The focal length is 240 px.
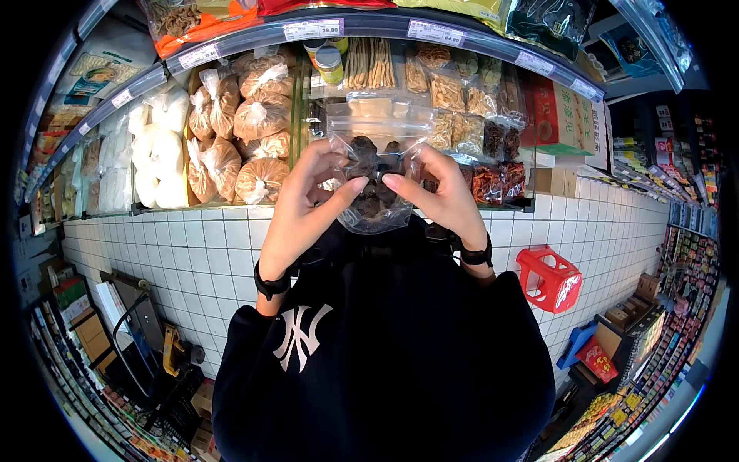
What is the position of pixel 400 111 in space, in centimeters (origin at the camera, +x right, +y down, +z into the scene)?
(6.8, -31.4, 58.6)

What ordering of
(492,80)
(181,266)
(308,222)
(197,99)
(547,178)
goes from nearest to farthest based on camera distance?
(308,222) → (197,99) → (492,80) → (547,178) → (181,266)

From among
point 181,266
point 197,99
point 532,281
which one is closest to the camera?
point 197,99

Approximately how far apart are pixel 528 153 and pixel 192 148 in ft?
3.81

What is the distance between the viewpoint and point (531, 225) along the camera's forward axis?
1.55 m

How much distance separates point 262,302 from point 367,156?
27.1 centimetres

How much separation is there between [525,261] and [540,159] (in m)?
0.98

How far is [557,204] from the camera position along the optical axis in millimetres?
1519

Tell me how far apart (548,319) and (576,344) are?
32.98 inches

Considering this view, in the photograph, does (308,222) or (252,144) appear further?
(252,144)

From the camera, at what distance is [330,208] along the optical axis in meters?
0.21

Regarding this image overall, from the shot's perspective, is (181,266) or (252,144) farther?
(181,266)

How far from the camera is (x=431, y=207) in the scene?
8.87 inches

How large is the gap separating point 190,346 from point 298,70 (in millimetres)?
2375

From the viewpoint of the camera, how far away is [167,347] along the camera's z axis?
124.3 centimetres

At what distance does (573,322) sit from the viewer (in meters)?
1.91

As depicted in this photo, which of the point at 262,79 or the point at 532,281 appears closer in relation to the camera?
the point at 262,79

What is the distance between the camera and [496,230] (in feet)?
4.98

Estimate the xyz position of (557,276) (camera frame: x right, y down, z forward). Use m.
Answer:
(1.200, 0.318, 1.195)

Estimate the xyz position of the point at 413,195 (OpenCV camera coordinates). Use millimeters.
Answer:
(36, -30, 221)

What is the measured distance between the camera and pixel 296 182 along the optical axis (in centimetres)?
20.2

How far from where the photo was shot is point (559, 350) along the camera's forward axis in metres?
2.01

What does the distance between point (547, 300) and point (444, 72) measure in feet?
5.04
